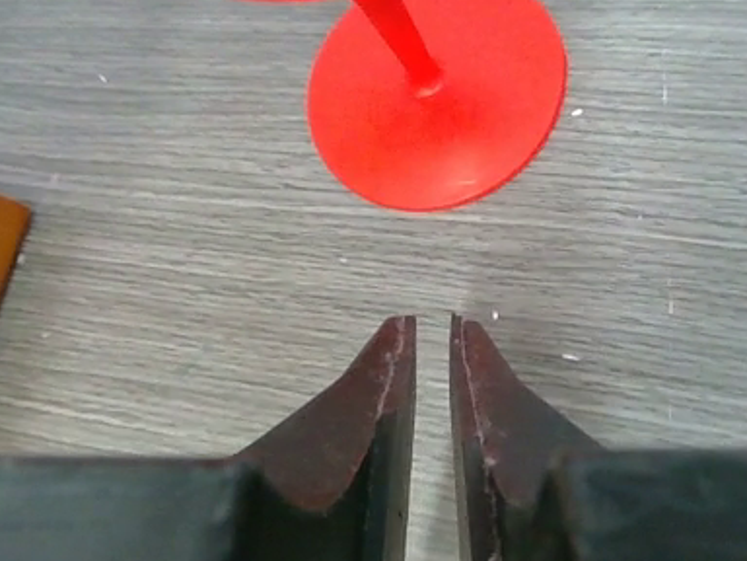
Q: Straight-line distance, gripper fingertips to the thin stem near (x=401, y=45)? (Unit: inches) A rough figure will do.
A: 3 inches
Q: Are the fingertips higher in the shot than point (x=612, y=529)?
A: yes
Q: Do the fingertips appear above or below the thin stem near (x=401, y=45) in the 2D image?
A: below
